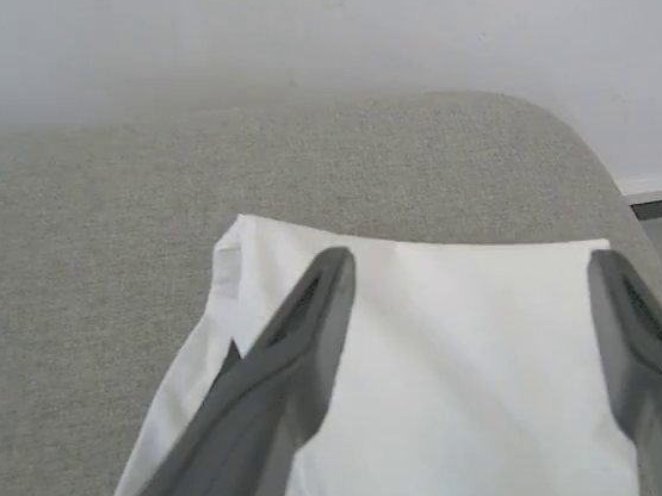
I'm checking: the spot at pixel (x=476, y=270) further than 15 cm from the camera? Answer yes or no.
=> yes
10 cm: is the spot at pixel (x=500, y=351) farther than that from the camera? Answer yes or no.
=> yes
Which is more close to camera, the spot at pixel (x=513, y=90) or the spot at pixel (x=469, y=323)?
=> the spot at pixel (x=469, y=323)
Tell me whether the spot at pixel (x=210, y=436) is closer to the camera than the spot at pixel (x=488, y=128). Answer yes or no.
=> yes
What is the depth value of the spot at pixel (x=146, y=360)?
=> around 27.5 cm
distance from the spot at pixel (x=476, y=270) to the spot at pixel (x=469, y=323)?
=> around 2.6 cm
